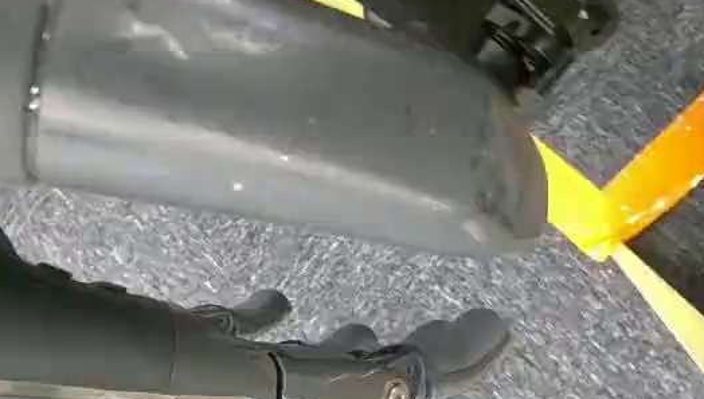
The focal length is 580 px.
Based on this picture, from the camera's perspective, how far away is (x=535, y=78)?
10.42 inches

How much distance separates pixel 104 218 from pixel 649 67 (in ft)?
2.35

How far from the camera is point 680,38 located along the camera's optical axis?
568mm

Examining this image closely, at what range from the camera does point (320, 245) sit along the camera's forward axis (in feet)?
2.38

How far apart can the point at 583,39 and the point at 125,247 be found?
719 mm

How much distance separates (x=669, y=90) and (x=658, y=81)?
0.046ft

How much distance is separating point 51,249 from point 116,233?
0.400 ft

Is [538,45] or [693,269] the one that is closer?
[538,45]

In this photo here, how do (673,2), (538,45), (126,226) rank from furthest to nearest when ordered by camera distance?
(126,226)
(673,2)
(538,45)

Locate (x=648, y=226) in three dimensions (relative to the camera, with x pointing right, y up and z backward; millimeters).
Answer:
(302, -27, -591)

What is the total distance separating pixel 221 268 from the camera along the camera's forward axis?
2.543 ft

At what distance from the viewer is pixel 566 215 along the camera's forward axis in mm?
621

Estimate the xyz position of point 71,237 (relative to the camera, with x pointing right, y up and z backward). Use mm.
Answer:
(-409, -55, -847)

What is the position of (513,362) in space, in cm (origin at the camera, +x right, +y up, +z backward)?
(18.3, -18.3, -66.0)

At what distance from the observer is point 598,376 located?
0.63m

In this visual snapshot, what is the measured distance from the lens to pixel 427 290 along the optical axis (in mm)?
687

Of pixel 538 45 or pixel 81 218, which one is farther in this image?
pixel 81 218

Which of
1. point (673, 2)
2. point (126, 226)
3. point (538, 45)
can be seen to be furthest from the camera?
point (126, 226)

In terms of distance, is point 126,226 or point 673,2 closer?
point 673,2

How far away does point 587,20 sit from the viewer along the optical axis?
9.36 inches

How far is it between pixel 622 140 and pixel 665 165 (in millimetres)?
48

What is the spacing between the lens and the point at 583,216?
2.016ft

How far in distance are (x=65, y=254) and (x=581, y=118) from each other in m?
0.73
